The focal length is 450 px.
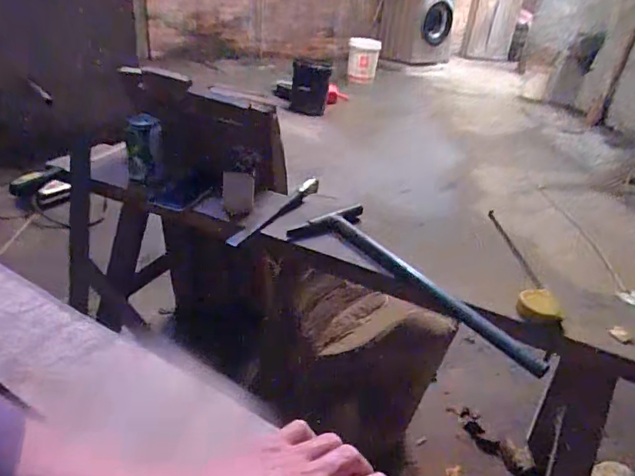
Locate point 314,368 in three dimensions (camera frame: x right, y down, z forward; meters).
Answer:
(-0.006, 0.238, 0.829)

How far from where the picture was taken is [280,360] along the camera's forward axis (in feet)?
2.710

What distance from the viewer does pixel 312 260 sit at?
718 millimetres

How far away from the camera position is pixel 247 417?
394 millimetres

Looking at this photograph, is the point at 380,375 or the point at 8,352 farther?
the point at 380,375

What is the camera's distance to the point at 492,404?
1.077 m

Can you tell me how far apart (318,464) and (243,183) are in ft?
1.719

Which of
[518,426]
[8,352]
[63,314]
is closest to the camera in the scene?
[8,352]

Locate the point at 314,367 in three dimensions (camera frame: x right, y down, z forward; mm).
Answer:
(-5, 236, 828)

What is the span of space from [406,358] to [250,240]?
363 mm

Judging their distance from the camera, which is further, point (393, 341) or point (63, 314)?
point (393, 341)

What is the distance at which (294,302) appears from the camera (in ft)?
2.616

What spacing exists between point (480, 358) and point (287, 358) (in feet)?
2.130

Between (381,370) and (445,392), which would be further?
(445,392)

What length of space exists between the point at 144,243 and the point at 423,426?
0.743 meters

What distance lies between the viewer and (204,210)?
810 mm

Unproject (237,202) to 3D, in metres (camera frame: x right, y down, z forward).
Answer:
(-0.143, -0.063, 0.805)

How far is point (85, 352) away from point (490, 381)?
99.2 cm

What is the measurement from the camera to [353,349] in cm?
80.9

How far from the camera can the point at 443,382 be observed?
116.0 centimetres

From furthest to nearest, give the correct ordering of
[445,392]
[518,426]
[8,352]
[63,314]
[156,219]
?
[445,392] > [518,426] > [156,219] > [63,314] > [8,352]

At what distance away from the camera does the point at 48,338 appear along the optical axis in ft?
1.492

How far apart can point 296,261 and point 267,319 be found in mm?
147
